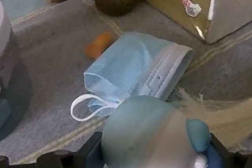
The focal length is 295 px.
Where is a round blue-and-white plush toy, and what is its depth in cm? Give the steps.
Location: (151, 147)
Edge pixels: (102, 134), (202, 153)
Apparent size = √((202 − 102)² + (153 − 134)²) = 102 px
True size ≈ 4.7 cm
Depth = focal length × true size ÷ apparent size = 295 × 4.7 ÷ 102 = 13.6 cm
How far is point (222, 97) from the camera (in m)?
0.212
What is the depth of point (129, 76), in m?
0.182
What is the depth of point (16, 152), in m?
0.178
